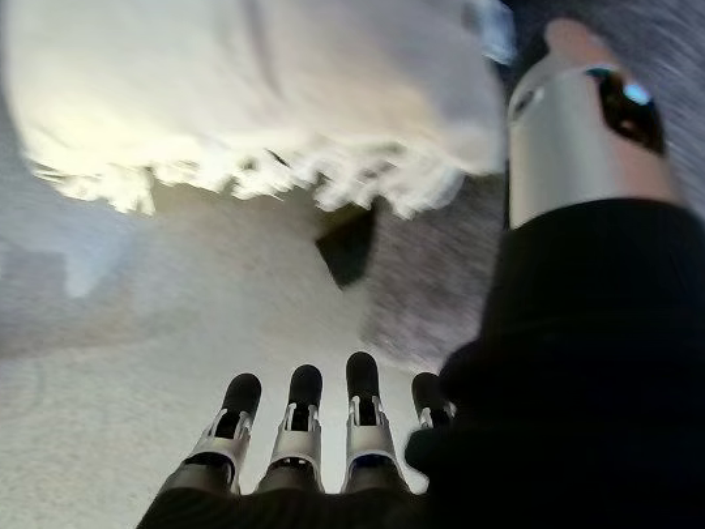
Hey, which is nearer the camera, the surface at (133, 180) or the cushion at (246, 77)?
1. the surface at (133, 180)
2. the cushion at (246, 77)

2

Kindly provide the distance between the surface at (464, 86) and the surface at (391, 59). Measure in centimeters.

2.4 centimeters

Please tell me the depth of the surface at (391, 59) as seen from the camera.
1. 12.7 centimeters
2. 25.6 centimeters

1

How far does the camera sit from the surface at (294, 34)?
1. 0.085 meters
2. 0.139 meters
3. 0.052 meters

2

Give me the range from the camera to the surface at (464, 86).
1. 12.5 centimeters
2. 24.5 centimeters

1

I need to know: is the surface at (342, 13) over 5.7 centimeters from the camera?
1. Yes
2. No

1

